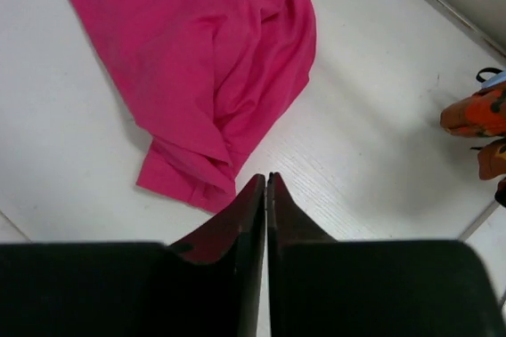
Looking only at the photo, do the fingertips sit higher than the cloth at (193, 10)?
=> No.
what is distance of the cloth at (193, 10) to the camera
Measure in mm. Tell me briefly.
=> About 448 mm.
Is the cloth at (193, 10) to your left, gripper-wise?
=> yes
